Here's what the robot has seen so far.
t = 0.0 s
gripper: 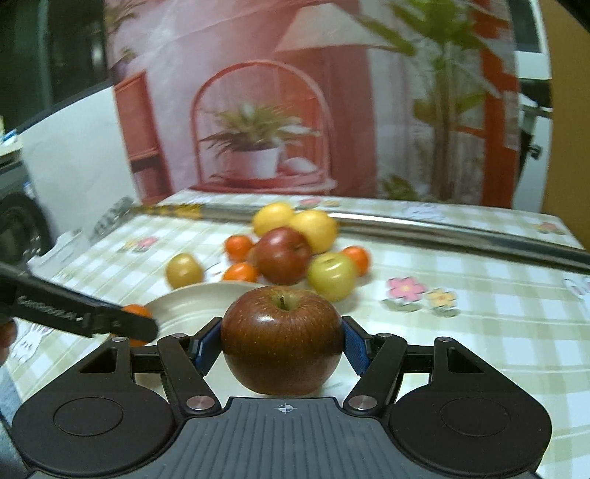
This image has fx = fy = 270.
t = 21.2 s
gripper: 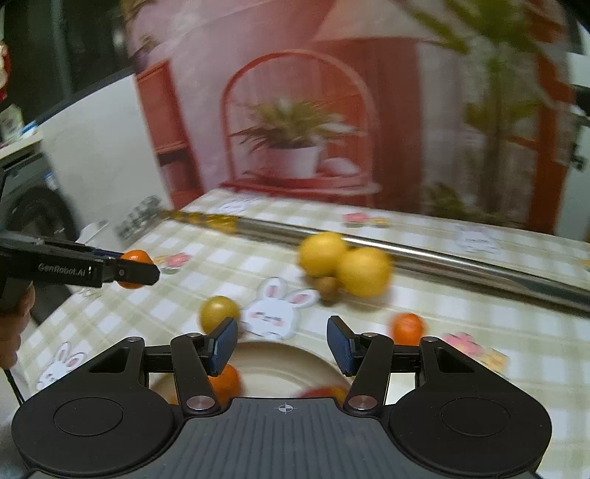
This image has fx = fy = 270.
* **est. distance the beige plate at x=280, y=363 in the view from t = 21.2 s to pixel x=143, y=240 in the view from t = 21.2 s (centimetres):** 41.9
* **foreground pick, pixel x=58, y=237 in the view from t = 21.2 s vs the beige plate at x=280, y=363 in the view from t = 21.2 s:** beige plate at x=280, y=363 in the view from t = 21.2 s
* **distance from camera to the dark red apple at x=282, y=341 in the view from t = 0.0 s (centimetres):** 11.2
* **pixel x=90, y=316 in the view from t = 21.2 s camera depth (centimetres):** 34.4
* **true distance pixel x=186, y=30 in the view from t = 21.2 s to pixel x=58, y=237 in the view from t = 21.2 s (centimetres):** 120.0
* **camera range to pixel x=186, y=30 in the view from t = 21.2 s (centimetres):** 53.1
